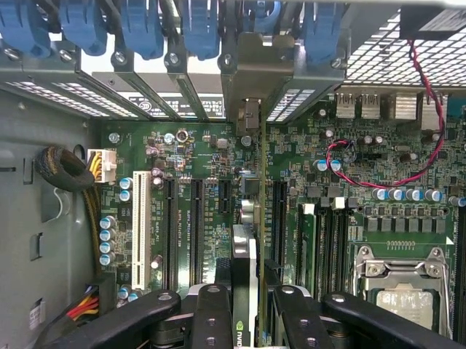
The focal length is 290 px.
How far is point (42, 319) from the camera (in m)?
0.166
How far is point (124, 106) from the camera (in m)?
0.171
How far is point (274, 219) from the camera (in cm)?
21.7
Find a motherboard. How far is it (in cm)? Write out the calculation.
Pixel: (379, 245)
Edge pixels: (102, 214), (460, 217)
Apparent size = √((460 − 102)² + (217 − 214)²) = 358 px
Physical size ≈ 27.4 cm
Distance from the camera = focal length × physical size ÷ apparent size = 290 × 27.4 ÷ 358 = 22.2 cm
